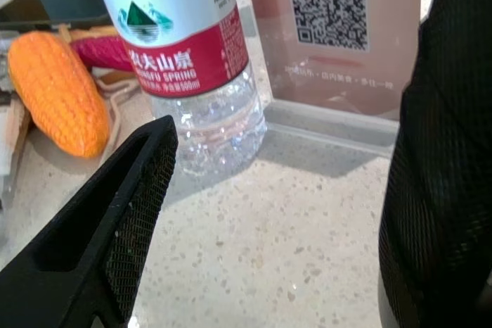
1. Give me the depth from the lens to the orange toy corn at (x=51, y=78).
30.9 centimetres.
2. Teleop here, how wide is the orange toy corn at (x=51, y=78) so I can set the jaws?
4.5 centimetres.
